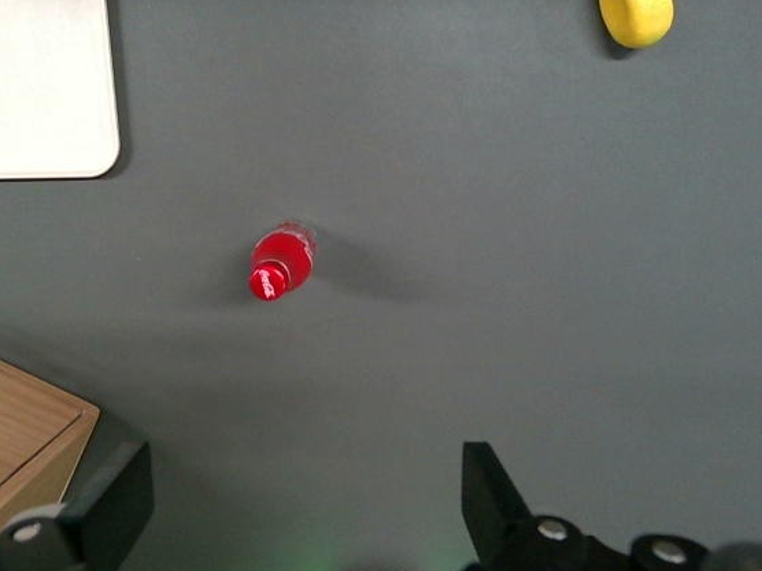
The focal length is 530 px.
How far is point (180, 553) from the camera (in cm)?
65.3
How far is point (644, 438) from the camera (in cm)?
61.6
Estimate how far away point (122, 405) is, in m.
0.611
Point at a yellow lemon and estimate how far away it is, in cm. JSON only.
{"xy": [636, 0], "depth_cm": 48.3}
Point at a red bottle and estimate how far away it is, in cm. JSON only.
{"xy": [283, 262], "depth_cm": 40.5}
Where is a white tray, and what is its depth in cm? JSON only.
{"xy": [0, 66], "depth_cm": 53.1}
